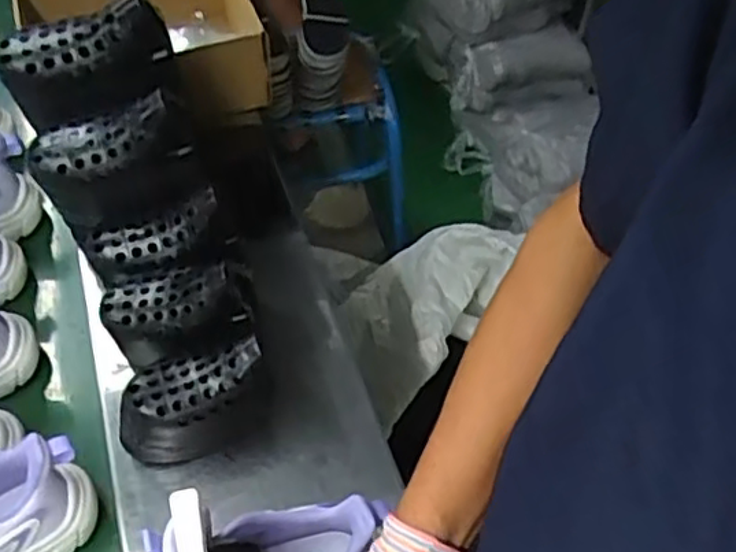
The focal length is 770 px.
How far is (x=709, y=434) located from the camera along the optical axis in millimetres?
258

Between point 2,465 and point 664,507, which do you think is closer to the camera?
point 664,507

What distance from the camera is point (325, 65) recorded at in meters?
1.175

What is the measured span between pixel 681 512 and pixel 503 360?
15.7 centimetres

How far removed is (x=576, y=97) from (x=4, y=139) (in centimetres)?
136.0

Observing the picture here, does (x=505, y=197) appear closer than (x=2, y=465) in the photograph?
No

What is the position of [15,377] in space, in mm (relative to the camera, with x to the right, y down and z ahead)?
(-336, 97, 722)

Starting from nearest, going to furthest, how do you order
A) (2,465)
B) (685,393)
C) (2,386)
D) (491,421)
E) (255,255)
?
1. (685,393)
2. (491,421)
3. (2,465)
4. (2,386)
5. (255,255)

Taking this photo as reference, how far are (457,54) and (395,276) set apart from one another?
3.227 ft

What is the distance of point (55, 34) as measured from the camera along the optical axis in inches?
28.34

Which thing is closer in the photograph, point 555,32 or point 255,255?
point 255,255

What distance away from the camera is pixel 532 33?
75.95 inches

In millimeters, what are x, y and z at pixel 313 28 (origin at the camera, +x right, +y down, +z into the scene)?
(-82, -366, 1169)

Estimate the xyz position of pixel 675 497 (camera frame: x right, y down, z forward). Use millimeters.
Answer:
(113, 81, 276)

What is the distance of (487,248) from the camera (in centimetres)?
124.9

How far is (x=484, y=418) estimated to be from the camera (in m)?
0.416

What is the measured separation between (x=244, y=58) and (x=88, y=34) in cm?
22.9

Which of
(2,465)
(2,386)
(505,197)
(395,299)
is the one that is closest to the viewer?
(2,465)

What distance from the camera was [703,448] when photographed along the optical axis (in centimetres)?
26.2

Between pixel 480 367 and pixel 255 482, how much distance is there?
0.300 m

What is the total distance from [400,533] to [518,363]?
0.114 m

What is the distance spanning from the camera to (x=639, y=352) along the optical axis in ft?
0.952

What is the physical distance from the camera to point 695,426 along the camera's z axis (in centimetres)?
26.5
